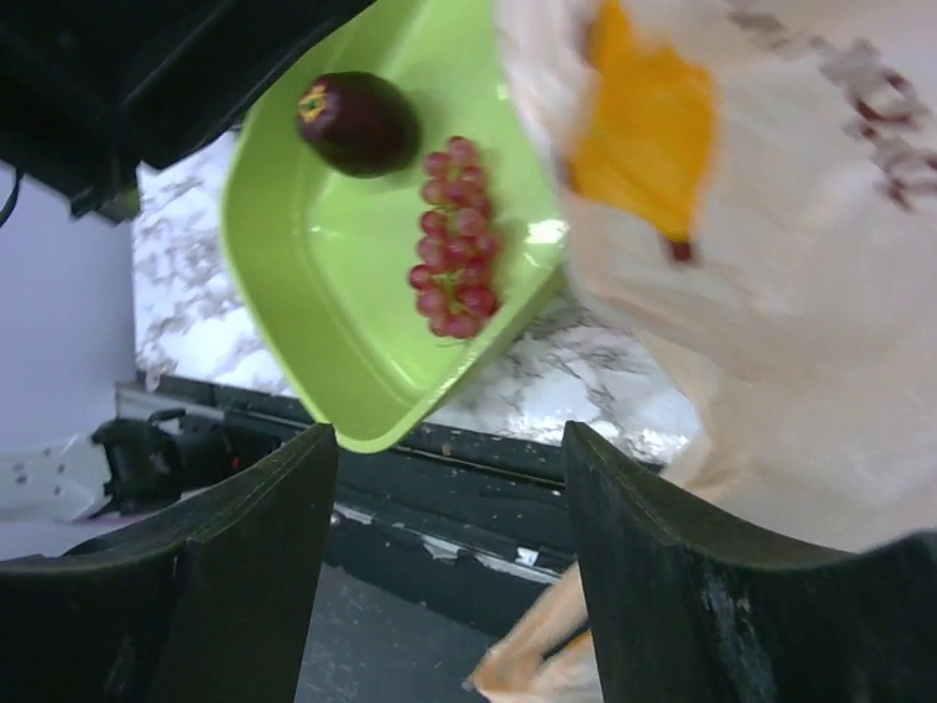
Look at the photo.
If you covered the half of the photo that doesn't show the part of the tray @ (322, 293), which half would stay visible, left or right?
Answer: left
To slide the tray @ (322, 293) away from the centre of the photo, which side of it should you push on, left or right?
Answer: right
